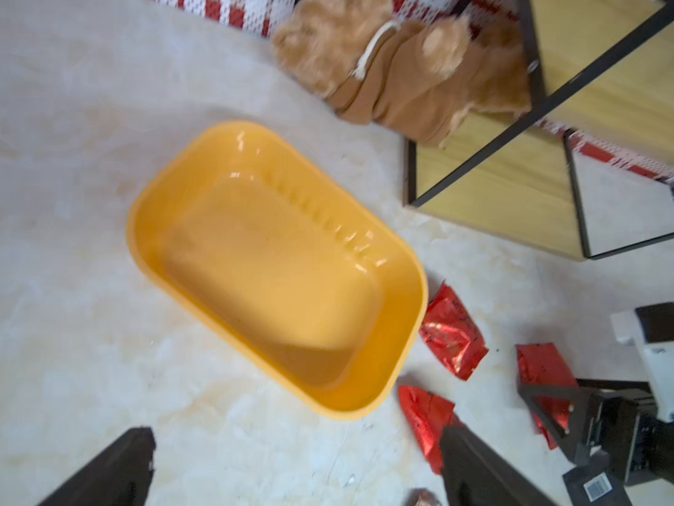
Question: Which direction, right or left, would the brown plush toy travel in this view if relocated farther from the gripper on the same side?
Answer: right

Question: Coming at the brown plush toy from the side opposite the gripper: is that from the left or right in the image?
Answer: right

